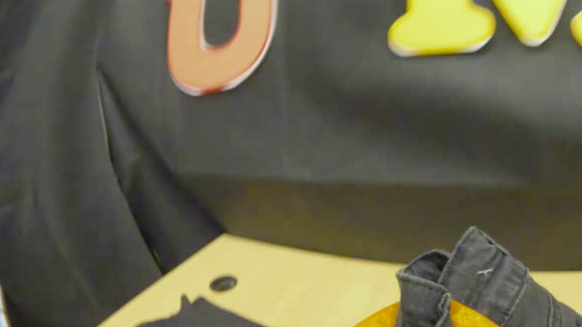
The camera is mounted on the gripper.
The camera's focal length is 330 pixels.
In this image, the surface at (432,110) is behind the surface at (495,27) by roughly 0.074 m.
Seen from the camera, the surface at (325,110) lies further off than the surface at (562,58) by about 0.190 m.
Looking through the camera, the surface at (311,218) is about 0.540 m away.
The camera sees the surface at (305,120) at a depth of 0.434 m.
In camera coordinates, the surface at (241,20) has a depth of 0.446 m.
